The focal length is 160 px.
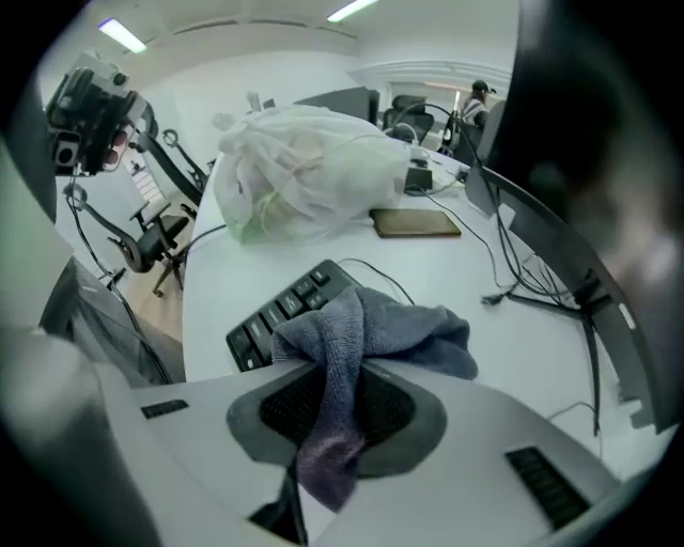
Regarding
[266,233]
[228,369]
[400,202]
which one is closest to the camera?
[228,369]

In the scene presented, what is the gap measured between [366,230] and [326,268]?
11.5 centimetres

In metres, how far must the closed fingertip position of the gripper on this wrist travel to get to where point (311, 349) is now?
0.02

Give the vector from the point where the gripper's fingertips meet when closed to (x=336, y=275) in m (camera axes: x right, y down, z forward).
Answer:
(0.001, -0.052, 0.055)

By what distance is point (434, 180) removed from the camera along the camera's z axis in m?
0.33

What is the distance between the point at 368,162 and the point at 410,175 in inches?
7.54

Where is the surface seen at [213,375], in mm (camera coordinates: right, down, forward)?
(-126, 99, 117)

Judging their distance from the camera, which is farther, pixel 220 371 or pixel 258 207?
pixel 258 207

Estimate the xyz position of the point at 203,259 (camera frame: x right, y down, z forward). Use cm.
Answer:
(-22.3, -2.5, 21.1)

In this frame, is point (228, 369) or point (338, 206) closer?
point (228, 369)

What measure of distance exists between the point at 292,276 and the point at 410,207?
260 mm

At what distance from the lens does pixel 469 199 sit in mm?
309

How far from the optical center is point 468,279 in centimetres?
18.8

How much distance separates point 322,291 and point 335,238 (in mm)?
106

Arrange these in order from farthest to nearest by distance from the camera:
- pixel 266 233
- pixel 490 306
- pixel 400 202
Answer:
pixel 400 202 → pixel 266 233 → pixel 490 306

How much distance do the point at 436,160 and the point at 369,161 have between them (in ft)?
2.27

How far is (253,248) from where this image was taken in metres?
0.22

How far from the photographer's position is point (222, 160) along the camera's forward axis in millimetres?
164

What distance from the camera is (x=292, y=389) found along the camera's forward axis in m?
0.07

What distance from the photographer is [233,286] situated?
0.594 ft

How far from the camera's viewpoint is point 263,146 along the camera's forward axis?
161 millimetres

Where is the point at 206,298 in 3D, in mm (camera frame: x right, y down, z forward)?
(-174, 31, 169)

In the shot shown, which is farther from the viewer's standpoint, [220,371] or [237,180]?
[237,180]

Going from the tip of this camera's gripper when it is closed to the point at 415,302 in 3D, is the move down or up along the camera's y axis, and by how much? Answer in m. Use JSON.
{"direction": "up", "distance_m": 0.021}

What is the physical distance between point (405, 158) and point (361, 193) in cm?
10.3

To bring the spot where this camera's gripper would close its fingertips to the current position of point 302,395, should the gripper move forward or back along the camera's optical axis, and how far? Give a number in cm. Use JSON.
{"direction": "back", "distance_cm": 3.2}

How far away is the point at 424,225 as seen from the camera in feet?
0.81
